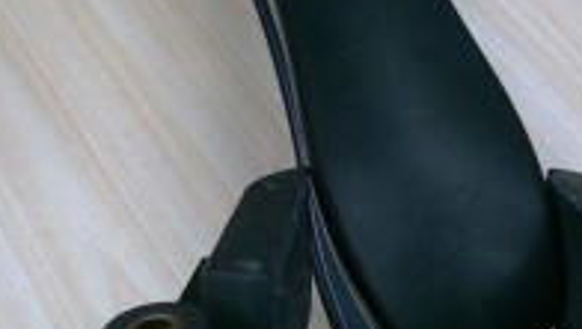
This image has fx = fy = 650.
(1) Depth estimate for the point at (544,155), please.
A) 12 in B) 8 in C) 5 in
Solution: B
(2) Does the point at (126,108) lie beyond 6 in of the camera?
A) No B) Yes
Solution: B
(3) Not the pixel distance, the real one: how far is the point at (250,69) from the point at (544,155)?
A) 4 in B) 7 in
Solution: A
(4) Give me the range from the camera to the point at (206,280).
A) 2 in B) 1 in C) 3 in D) 5 in
Solution: C
(5) I want to know how far the point at (390,93) is from the point at (206,280).
A) 2 in B) 1 in C) 6 in D) 3 in
Solution: A
(6) From where this photo was taken, how far away is the point at (390,93)?
A) 4 in B) 2 in C) 8 in D) 16 in
Solution: A
(7) Measured from the camera, is the point at (250,69) farther than the point at (494,262)?
A) No B) Yes
Solution: B
(8) Straight-line distance, the point at (506,315) to the point at (126,108)?
A) 3 in B) 6 in
Solution: B
